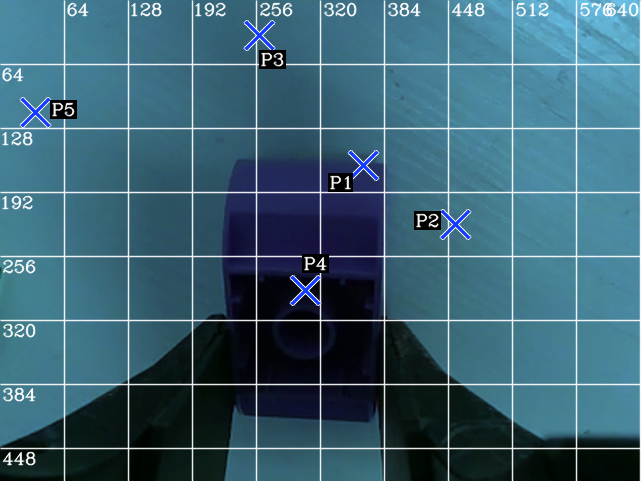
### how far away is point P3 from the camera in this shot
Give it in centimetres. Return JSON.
{"result_cm": 13.1}

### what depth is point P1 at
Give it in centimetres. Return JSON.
{"result_cm": 13.2}

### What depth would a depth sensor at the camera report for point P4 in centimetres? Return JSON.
{"result_cm": 13.2}

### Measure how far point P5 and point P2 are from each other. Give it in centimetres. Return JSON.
{"result_cm": 9.5}

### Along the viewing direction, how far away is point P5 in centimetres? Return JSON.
{"result_cm": 14.1}

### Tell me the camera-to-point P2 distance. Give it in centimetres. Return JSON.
{"result_cm": 14.4}

